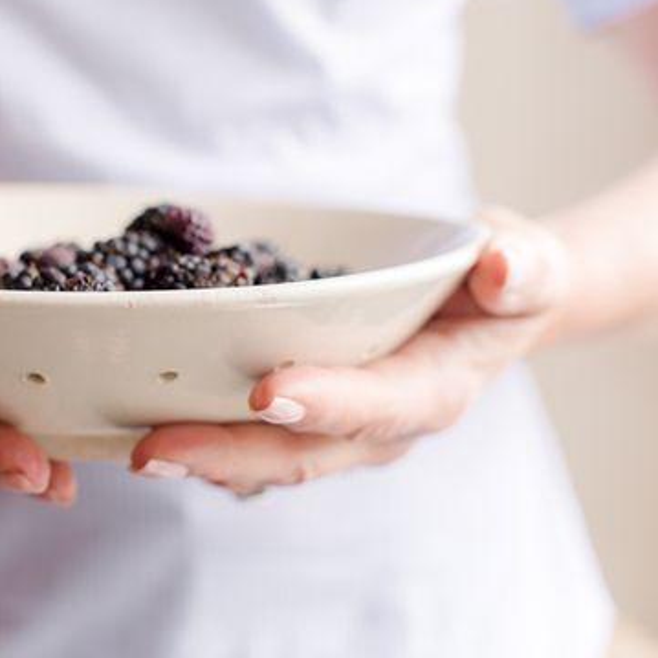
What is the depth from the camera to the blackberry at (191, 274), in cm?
67.7
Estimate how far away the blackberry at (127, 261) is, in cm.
69.6
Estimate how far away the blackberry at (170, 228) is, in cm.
71.7
